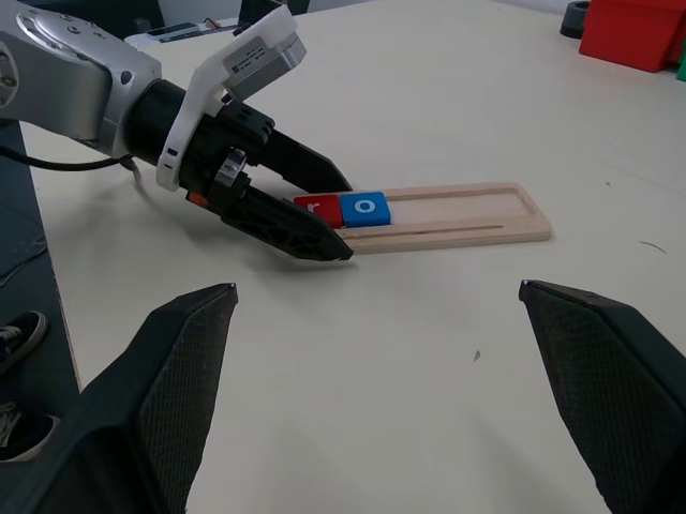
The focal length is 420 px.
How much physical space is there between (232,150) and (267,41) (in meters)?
0.06

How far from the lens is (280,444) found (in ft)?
0.56

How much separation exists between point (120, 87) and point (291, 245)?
12.4cm

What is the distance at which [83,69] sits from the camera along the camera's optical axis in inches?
8.30

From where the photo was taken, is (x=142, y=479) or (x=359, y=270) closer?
(x=142, y=479)

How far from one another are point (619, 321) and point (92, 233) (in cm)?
30.4

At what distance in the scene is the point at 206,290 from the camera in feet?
0.31

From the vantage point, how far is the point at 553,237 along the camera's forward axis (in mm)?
269

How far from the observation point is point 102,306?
0.23 m

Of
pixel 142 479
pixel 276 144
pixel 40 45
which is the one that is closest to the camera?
pixel 142 479

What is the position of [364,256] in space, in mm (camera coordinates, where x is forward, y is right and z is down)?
(260, 18, 0)

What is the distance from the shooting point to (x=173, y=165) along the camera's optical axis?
22.7 cm

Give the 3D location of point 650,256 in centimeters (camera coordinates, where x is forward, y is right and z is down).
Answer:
(25.3, 19.1, 0.0)

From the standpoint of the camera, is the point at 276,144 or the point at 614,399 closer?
the point at 614,399

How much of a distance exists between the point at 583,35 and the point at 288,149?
48.3 centimetres

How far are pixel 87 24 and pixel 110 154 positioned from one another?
2.71 inches

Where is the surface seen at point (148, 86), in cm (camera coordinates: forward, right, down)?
(23.7, -10.6, -9.6)

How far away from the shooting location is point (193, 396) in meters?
0.07

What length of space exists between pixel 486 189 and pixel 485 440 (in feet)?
0.63

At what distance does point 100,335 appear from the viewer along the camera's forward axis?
221mm

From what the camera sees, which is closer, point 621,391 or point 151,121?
point 621,391

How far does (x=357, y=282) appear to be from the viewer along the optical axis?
0.788 feet

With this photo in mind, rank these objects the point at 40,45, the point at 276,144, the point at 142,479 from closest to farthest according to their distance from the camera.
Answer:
the point at 142,479 < the point at 40,45 < the point at 276,144
